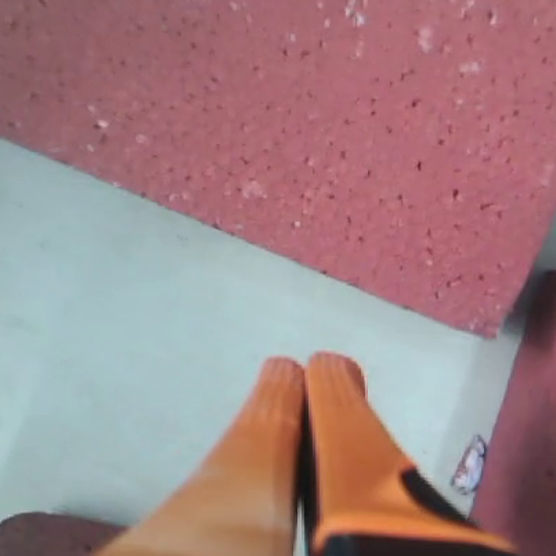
The along-axis distance from the fingertips to the propped dark-red paver at (x=365, y=98) works out to 7.0 cm.
The gripper is lined up with the propped dark-red paver at (x=365, y=98) once it moves 1.5 cm to the right and 4.2 cm up.
